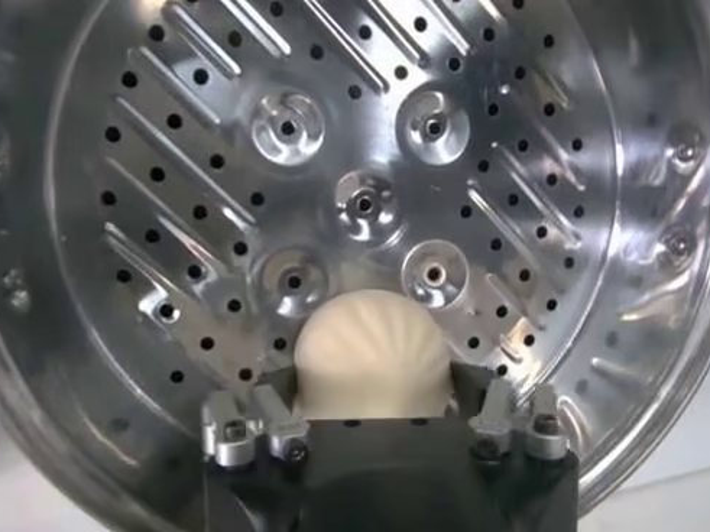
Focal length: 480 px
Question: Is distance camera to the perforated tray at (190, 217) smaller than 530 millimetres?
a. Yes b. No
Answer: a

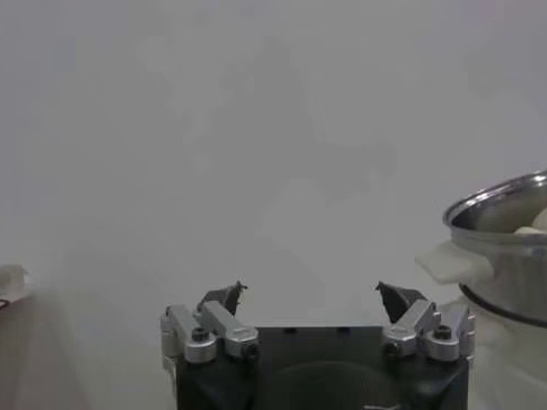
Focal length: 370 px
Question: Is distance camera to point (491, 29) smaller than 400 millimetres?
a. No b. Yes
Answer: a

